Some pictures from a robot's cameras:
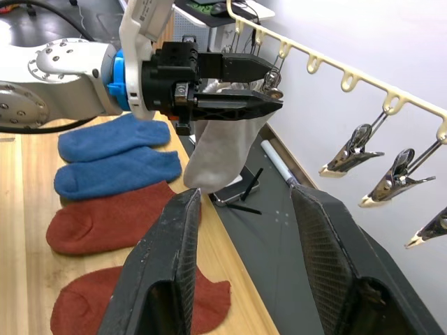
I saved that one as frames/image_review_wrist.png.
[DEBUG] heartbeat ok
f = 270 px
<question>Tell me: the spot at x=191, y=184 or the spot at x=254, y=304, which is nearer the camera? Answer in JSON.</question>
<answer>{"result": "spot at x=254, y=304"}</answer>
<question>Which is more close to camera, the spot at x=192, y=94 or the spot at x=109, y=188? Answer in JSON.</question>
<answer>{"result": "spot at x=192, y=94"}</answer>
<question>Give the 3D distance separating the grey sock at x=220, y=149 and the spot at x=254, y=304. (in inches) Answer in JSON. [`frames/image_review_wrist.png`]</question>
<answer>{"result_in": 7.6}</answer>
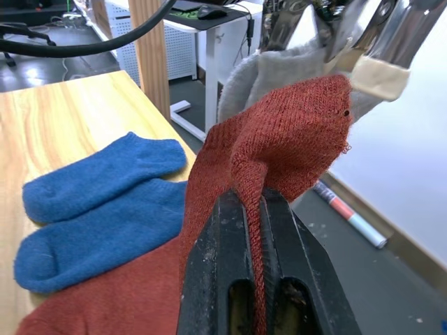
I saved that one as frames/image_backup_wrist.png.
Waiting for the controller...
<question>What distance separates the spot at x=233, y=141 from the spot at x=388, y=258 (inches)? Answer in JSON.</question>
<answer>{"result_in": 43.2}</answer>
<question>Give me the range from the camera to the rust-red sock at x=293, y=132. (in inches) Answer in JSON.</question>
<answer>{"result_in": 3.4}</answer>
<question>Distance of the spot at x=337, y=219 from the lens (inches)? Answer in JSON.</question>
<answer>{"result_in": 42.1}</answer>
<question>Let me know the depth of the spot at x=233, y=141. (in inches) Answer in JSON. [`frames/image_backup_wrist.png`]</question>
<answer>{"result_in": 4.5}</answer>
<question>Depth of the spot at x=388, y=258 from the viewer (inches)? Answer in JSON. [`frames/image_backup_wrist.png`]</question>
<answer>{"result_in": 38.3}</answer>
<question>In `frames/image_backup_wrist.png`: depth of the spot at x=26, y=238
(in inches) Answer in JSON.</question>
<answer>{"result_in": 9.3}</answer>
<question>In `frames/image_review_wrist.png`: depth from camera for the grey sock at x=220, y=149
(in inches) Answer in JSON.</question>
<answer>{"result_in": 13.3}</answer>
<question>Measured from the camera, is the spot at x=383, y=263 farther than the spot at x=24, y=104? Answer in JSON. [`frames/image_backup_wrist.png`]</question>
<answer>{"result": true}</answer>
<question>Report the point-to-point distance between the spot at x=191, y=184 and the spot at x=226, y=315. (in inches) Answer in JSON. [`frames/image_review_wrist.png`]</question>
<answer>{"result_in": 7.0}</answer>
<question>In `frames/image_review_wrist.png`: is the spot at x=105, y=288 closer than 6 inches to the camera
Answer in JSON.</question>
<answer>{"result": false}</answer>
